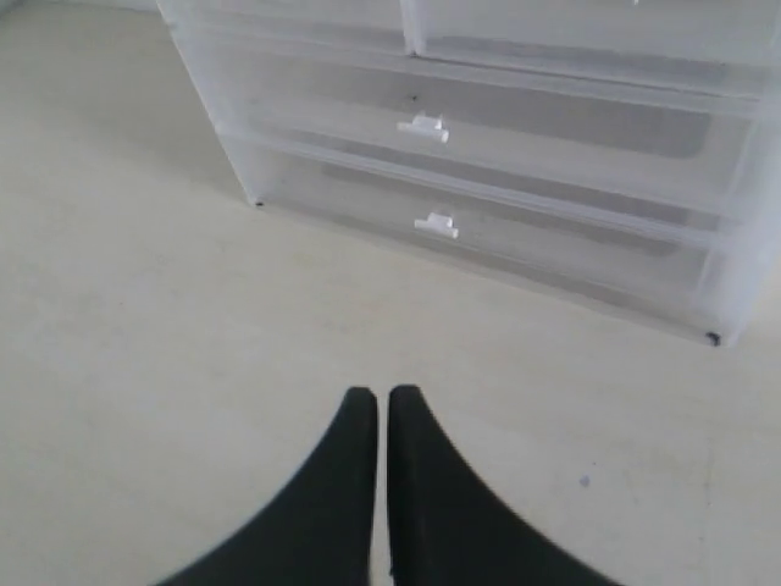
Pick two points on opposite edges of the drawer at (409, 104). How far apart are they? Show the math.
Actual size ≈ 33.1 cm
Opposite edges: (188, 65), (737, 164)
Apparent size = √((737 - 188)² + (164 - 65)²) = 558 px
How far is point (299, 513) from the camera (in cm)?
7.3
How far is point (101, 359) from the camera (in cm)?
41.5
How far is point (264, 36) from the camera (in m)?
0.355
